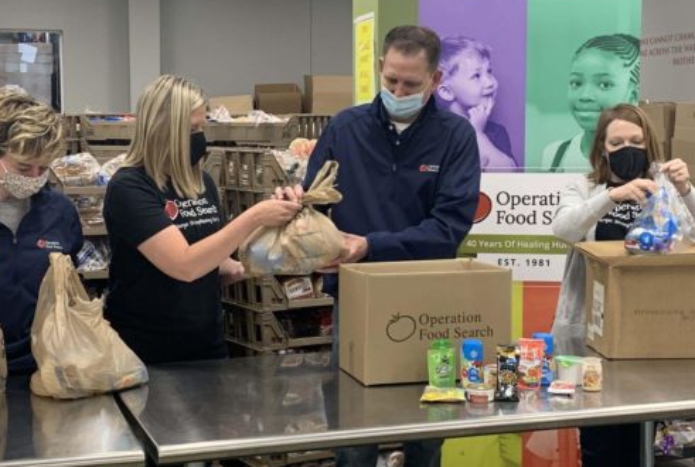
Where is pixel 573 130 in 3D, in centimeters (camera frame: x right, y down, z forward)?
(82, -37, 352)

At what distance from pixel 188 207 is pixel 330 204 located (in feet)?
1.19

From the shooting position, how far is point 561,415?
2092mm

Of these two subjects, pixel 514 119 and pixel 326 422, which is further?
pixel 514 119

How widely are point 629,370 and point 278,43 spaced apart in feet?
32.0

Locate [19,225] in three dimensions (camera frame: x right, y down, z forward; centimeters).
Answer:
(-79, -2, 231)

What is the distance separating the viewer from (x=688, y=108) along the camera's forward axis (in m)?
6.46

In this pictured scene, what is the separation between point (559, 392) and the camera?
223 cm

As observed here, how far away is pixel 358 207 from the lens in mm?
2628

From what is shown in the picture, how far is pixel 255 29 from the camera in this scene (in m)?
11.6

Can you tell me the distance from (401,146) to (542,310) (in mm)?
1193

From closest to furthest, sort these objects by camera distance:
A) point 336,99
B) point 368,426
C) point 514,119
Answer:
point 368,426
point 514,119
point 336,99

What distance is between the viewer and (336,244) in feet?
7.72

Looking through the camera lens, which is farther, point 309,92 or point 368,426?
point 309,92

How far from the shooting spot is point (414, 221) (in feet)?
8.69

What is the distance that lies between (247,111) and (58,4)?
11.7ft

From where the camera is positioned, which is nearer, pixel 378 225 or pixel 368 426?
pixel 368 426

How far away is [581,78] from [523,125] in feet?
0.86

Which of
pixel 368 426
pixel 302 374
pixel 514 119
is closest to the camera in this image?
pixel 368 426

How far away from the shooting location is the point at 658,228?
2.49m

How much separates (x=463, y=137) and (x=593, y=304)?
569 mm

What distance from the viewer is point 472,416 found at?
2.07 metres

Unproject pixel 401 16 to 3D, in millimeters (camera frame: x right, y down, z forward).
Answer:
(215, -870, 3885)
